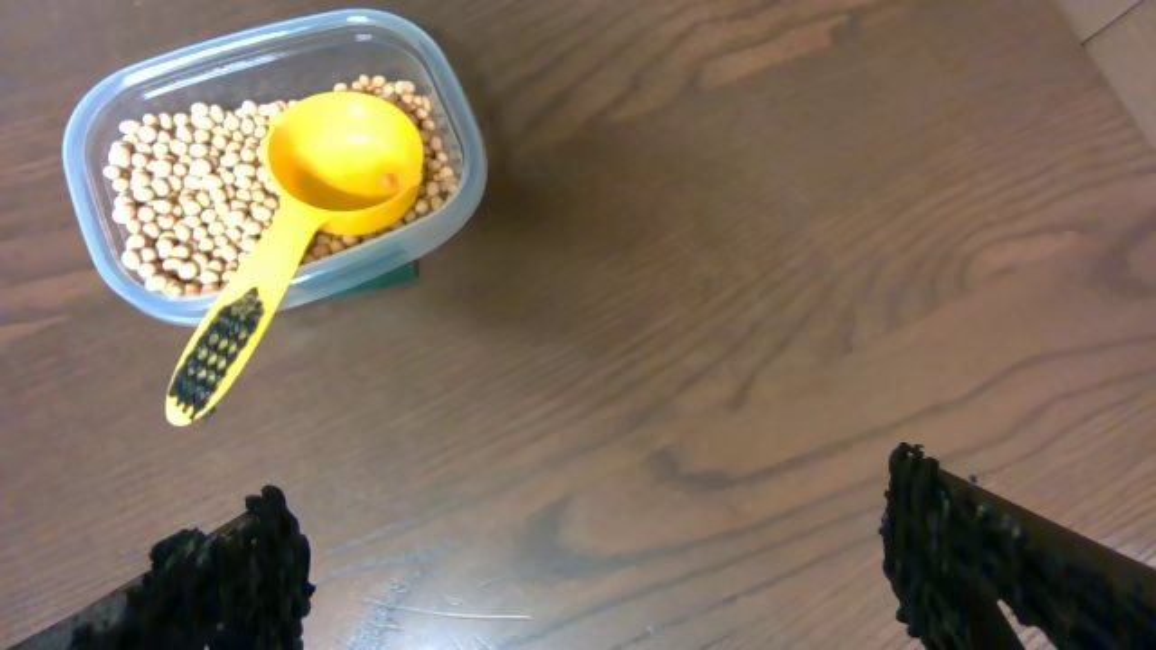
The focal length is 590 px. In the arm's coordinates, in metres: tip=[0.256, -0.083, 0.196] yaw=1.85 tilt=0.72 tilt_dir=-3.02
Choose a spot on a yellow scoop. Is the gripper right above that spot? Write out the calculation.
Yellow scoop: pixel (344, 152)
Going straight down, the gripper lands at: (516, 505)
Error right in the image: about -0.084 m
Error up in the image: about 0.152 m
Image right, in the arm's axes = (cos(yaw), sin(yaw)) = (cos(1.85), sin(1.85)) = (-0.276, 0.961)
Image up, in the arm's axes = (-sin(yaw), cos(yaw)) = (-0.961, -0.276)
Move = error right * image right + error up * image up = -0.084 * (-0.276, 0.961) + 0.152 * (-0.961, -0.276) = (-0.123, -0.123) m
Goal = tip + move = (0.256, -0.083) + (-0.123, -0.123) = (0.133, -0.206) m
Length of the move = sqrt((-0.123)^2 + (-0.123)^2) = 0.174 m
Lined up (within 0.02 m)? 0.174 >= 0.02, so no
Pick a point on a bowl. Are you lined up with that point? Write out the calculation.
Bowl: pixel (282, 60)
Going straight down, the gripper lands at: (516, 505)
Error right in the image: about -0.114 m
Error up in the image: about 0.191 m
Image right, in the arm's axes = (cos(yaw), sin(yaw)) = (cos(1.85), sin(1.85)) = (-0.276, 0.961)
Image up, in the arm's axes = (-sin(yaw), cos(yaw)) = (-0.961, -0.276)
Move = error right * image right + error up * image up = -0.114 * (-0.276, 0.961) + 0.191 * (-0.961, -0.276) = (-0.152, -0.162) m
Goal = tip + move = (0.256, -0.083) + (-0.152, -0.162) = (0.104, -0.245) m
Length of the move = sqrt((-0.152)^2 + (-0.162)^2) = 0.222 m
Lined up (within 0.02 m)? 0.222 >= 0.02, so no
